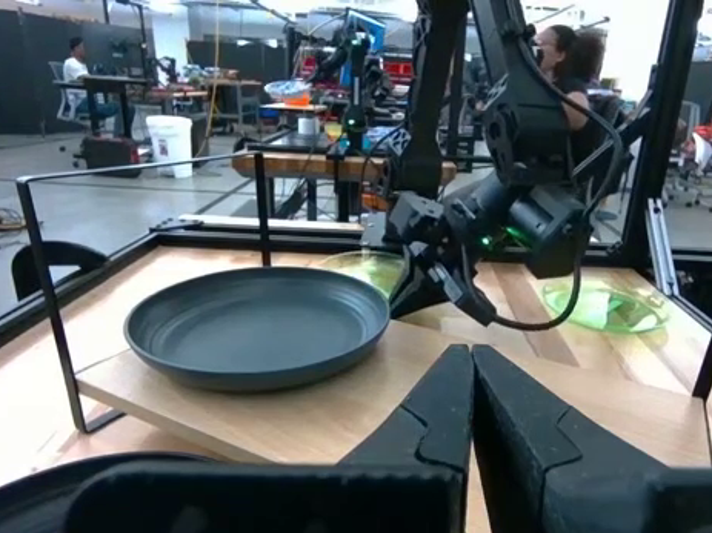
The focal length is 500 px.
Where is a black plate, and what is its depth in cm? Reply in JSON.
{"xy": [260, 329], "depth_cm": 42.5}
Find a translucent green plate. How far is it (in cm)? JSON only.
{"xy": [622, 312], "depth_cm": 64.2}
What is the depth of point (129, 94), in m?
4.456
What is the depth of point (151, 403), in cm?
32.8
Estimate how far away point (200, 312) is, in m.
0.432
